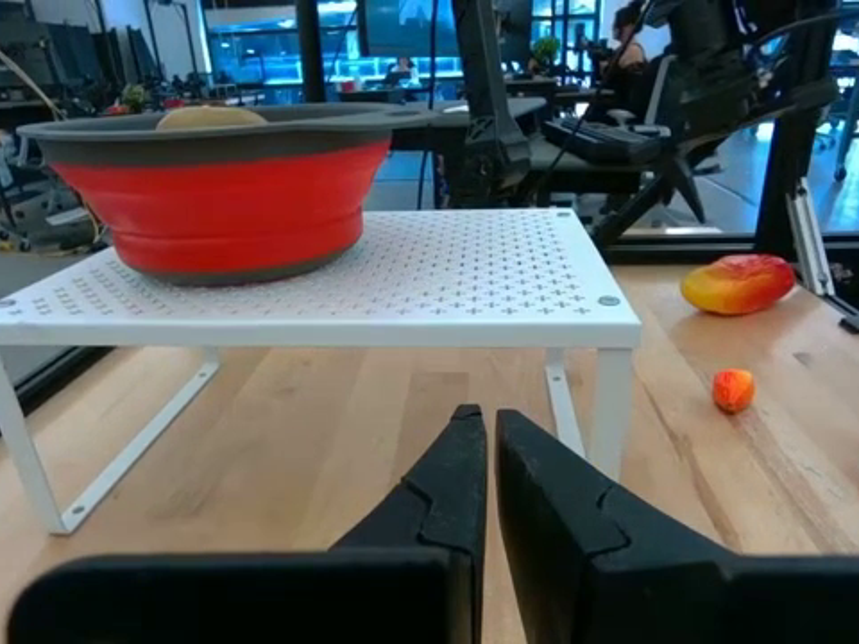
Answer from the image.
| viewer distance to the larger red-orange oblong fruit seen at <736, 287> (mm) | 560 |
| the larger red-orange oblong fruit seen at <736, 287> len (mm) | 111 |
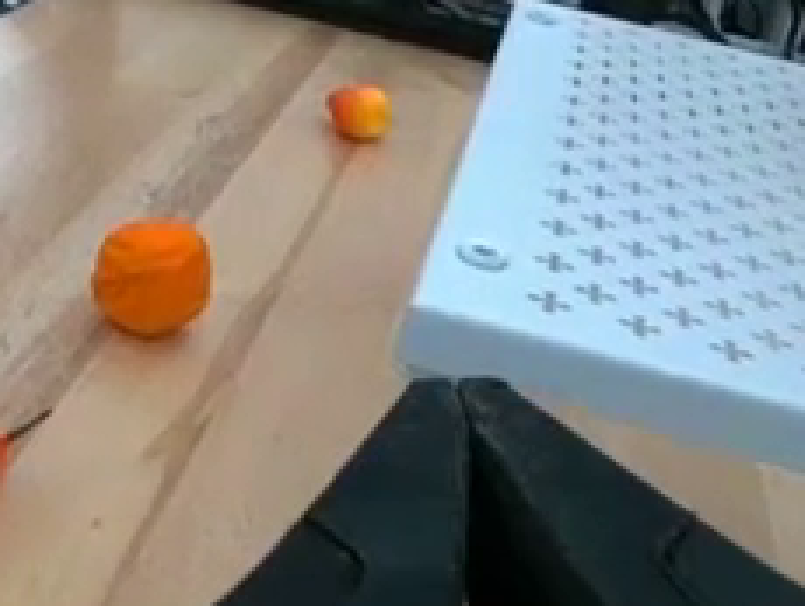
| viewer distance to the small orange fruit seen at <152, 264> (mm) | 392 |
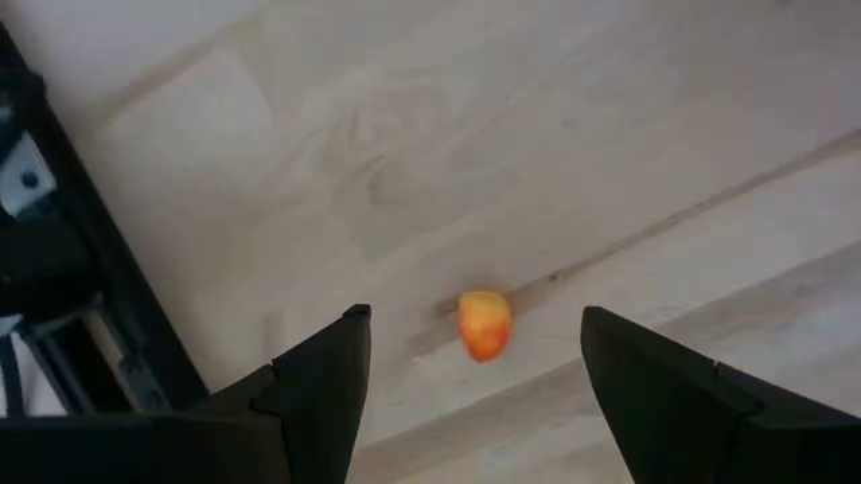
| viewer distance to the round orange fruit seen at <482, 304> (mm) | 216 |
